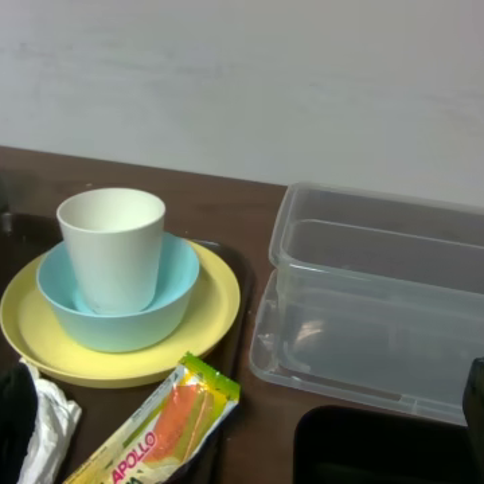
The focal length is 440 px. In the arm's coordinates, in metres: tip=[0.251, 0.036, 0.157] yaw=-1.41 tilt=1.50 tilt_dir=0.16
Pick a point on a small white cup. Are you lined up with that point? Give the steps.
Small white cup: pixel (112, 217)
Where the gripper would land, going straight down: below the image
Offset right in the image: about -0.098 m
Offset up in the image: about 0.243 m
Image right, in the arm's axes = (cos(yaw), sin(yaw)) = (cos(-1.41), sin(-1.41)) = (0.160, -0.987)
Image up, in the arm's axes = (-sin(yaw), cos(yaw)) = (0.987, 0.160)
Move = offset right * image right + offset up * image up = -0.098 * (0.160, -0.987) + 0.243 * (0.987, 0.160) = (0.224, 0.136) m
Target = tip + move = (0.251, 0.036) + (0.224, 0.136) = (0.475, 0.172) m
Length of the move = sqrt(0.224^2 + 0.136^2) = 0.262 m
Lined up (within 0.02 m)? 0.262 >= 0.02, so no
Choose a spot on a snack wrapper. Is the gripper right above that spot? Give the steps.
Snack wrapper: pixel (151, 448)
Where the gripper would land, going straight down: below the image
Offset right in the image: about -0.042 m
Offset up in the image: about 0.090 m
Image right, in the arm's axes = (cos(yaw), sin(yaw)) = (cos(-1.41), sin(-1.41)) = (0.160, -0.987)
Image up, in the arm's axes = (-sin(yaw), cos(yaw)) = (0.987, 0.160)
Move = offset right * image right + offset up * image up = -0.042 * (0.160, -0.987) + 0.090 * (0.987, 0.160) = (0.082, 0.056) m
Target = tip + move = (0.251, 0.036) + (0.082, 0.056) = (0.333, 0.092) m
Length of the move = sqrt(0.082^2 + 0.056^2) = 0.099 m
Lined up (within 0.02 m)? 0.099 >= 0.02, so no
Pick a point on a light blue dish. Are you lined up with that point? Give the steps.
Light blue dish: pixel (117, 334)
Where the gripper would land, going straight down: below the image
Offset right in the image: about -0.079 m
Offset up in the image: about 0.165 m
Image right, in the arm's axes = (cos(yaw), sin(yaw)) = (cos(-1.41), sin(-1.41)) = (0.160, -0.987)
Image up, in the arm's axes = (-sin(yaw), cos(yaw)) = (0.987, 0.160)
Move = offset right * image right + offset up * image up = -0.079 * (0.160, -0.987) + 0.165 * (0.987, 0.160) = (0.150, 0.104) m
Target = tip + move = (0.251, 0.036) + (0.150, 0.104) = (0.401, 0.140) m
Length of the move = sqrt(0.150^2 + 0.104^2) = 0.183 m
Lined up (within 0.02 m)? 0.183 >= 0.02, so no
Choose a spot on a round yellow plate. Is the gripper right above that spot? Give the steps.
Round yellow plate: pixel (85, 367)
Where the gripper would land, going straight down: below the image
Offset right in the image: about -0.100 m
Offset up in the image: about 0.154 m
Image right, in the arm's axes = (cos(yaw), sin(yaw)) = (cos(-1.41), sin(-1.41)) = (0.160, -0.987)
Image up, in the arm's axes = (-sin(yaw), cos(yaw)) = (0.987, 0.160)
Move = offset right * image right + offset up * image up = -0.100 * (0.160, -0.987) + 0.154 * (0.987, 0.160) = (0.136, 0.123) m
Target = tip + move = (0.251, 0.036) + (0.136, 0.123) = (0.387, 0.159) m
Length of the move = sqrt(0.136^2 + 0.123^2) = 0.183 m
Lined up (within 0.02 m)? 0.183 >= 0.02, so no
